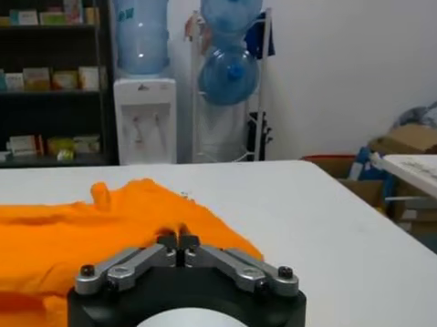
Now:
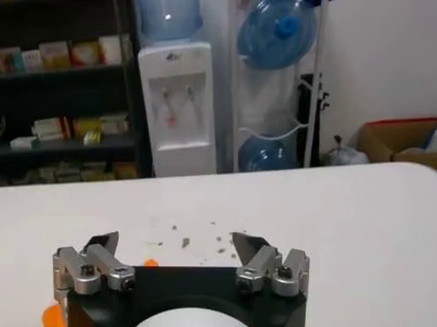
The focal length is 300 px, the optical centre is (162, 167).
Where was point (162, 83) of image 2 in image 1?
[133, 109]
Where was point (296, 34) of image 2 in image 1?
[243, 78]
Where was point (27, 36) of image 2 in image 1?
[12, 60]
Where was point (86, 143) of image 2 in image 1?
[59, 159]
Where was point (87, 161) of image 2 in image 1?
hidden
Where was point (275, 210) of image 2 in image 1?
[212, 183]
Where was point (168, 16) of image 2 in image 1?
[141, 55]
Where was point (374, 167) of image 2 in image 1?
[279, 162]
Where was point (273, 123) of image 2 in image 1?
[227, 152]
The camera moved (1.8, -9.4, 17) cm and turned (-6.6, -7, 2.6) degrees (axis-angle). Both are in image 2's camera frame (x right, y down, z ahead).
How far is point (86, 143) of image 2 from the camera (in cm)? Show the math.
Match in image 1: (59, 159)
Lens distortion: small
Without the rotation = (59, 159) rotated by (6.6, 7, -2.6) degrees = (97, 129)
Disparity in y = 129 − 143 = -14 px
Pixels from centre = 129 − 167 = -38 px
Depth = (focal length × move down − pixels from centre × move ahead) / disparity = (300 × (-9.4) − (-38) × 17) / (-14) = (-2820 − (-646)) / (-14) = -2174 / (-14) = 155.3 cm
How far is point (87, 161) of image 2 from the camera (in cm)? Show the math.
Match in image 1: hidden, so can't triangulate
Depth ≈ 185.6 cm
